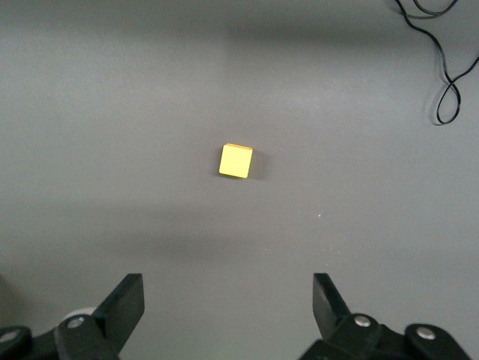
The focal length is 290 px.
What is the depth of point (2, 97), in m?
0.549
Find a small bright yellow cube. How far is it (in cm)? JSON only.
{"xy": [236, 155], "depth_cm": 50.0}
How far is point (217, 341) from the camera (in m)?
0.618
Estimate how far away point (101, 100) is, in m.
0.543
